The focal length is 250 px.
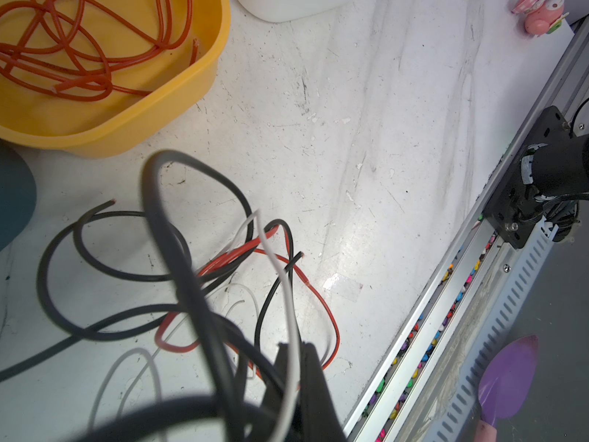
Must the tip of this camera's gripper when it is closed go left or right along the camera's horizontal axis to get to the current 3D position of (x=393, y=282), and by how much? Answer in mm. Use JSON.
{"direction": "right", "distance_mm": 106}

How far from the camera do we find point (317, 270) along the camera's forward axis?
24.4 cm

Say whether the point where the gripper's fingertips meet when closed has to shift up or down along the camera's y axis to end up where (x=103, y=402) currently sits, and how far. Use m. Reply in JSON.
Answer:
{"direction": "down", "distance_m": 0.080}

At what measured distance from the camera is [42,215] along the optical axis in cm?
18.8

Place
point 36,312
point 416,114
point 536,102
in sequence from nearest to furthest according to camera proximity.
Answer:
point 36,312 < point 416,114 < point 536,102

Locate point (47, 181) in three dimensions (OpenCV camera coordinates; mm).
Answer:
(-186, -28, 190)

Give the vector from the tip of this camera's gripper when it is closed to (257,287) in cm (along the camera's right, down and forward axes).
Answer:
(-3.4, 0.7, 13.3)

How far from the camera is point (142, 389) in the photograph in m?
0.20

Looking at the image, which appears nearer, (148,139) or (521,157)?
(148,139)

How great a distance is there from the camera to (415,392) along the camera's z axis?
10.77 inches

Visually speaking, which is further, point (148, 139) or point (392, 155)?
point (392, 155)

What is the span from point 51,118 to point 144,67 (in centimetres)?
7.7

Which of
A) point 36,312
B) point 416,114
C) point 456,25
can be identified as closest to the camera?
point 36,312

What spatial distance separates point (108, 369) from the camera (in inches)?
7.69

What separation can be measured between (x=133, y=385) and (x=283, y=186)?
0.20 m

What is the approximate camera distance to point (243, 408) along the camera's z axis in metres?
0.06

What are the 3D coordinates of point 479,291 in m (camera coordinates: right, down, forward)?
(0.226, 0.081, 0.301)

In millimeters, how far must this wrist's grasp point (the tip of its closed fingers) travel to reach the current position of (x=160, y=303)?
158

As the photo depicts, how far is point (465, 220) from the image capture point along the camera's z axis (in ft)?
0.99

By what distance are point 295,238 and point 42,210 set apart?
197 mm

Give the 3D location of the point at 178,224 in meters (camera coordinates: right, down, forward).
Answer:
(-0.098, 0.003, 0.213)

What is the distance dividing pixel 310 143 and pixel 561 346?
0.43 meters

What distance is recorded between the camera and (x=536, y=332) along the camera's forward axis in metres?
0.32

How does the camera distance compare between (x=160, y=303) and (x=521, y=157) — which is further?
(x=521, y=157)

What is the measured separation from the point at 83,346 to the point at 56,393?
0.03 m

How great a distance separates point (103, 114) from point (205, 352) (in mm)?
215

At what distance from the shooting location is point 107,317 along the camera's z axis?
0.20 m
